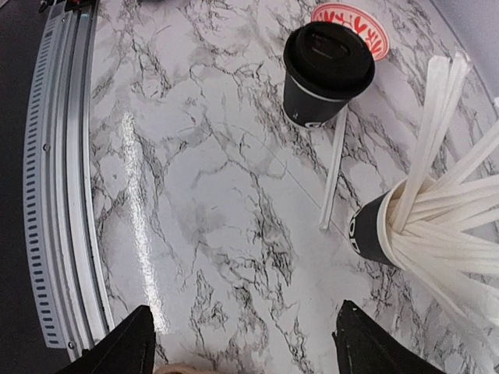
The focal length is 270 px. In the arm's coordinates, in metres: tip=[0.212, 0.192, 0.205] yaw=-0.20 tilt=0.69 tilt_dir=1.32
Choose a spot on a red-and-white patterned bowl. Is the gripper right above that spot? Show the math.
Red-and-white patterned bowl: at (341, 13)
Spot straight below the gripper: (237, 274)
Gap right in the image ≈ 0.154 m
Gap up in the image ≈ 0.348 m
Image right, in the arm's axes = (cos(yaw), sin(yaw)) = (cos(-0.20), sin(-0.20)) = (0.980, -0.199)
Image up, in the arm's axes = (-sin(yaw), cos(yaw)) = (0.199, 0.980)
Move = gap right × image right + gap up × image up = 0.154 × (0.980, -0.199) + 0.348 × (0.199, 0.980) = (0.220, 0.310) m
Target = tip + move = (0.212, 0.192) + (0.220, 0.310) = (0.432, 0.502) m
Length of the move = √(0.220² + 0.310²) = 0.380 m
Lined up (within 0.02 m)? 0.380 ≥ 0.02, so no
